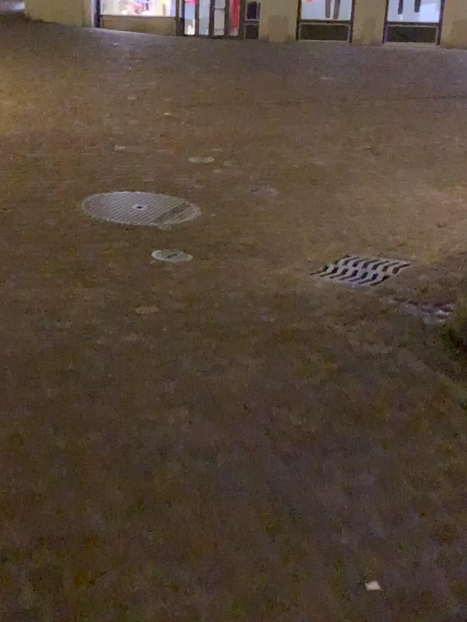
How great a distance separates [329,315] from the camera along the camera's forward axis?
3.64 metres

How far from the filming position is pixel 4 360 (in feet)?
9.85

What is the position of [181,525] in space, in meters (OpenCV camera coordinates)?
(-0.13, 0.55, 2.21)

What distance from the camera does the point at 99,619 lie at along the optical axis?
1843mm

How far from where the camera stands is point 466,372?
3.20 m

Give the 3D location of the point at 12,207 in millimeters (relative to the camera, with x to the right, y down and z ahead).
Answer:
(-1212, -566, 4765)

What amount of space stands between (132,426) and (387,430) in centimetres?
81

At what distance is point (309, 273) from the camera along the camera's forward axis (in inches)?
164

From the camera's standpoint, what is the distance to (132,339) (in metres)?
3.25

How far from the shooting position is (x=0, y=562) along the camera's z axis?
6.54ft

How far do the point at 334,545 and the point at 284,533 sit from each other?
129 mm

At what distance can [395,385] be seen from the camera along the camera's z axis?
3064mm

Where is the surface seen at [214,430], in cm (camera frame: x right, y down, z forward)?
(-6, 37, 267)

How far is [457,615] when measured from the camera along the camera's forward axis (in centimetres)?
198
